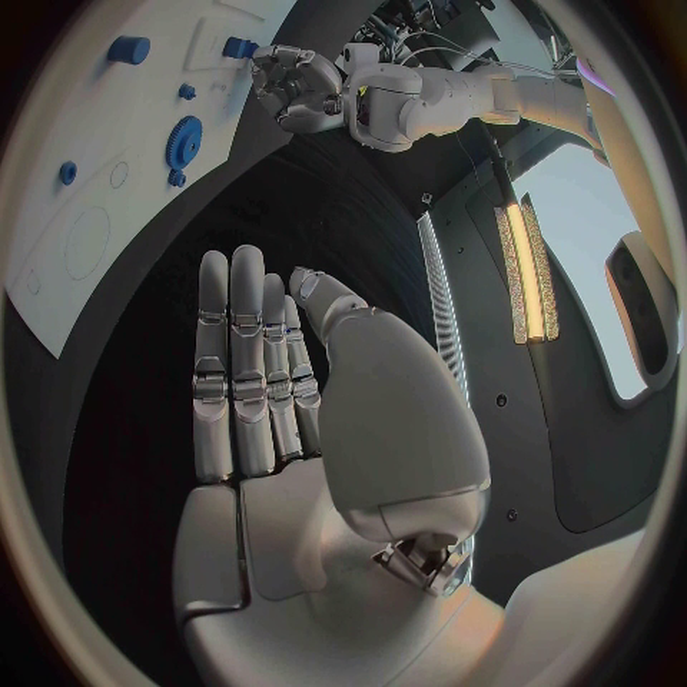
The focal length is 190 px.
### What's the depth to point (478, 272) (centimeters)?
177.0cm

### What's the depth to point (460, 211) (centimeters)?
219.9cm

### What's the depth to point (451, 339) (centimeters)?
188.8cm

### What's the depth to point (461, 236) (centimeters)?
209.2cm

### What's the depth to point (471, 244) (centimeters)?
192.8cm

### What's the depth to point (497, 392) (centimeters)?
131.0cm

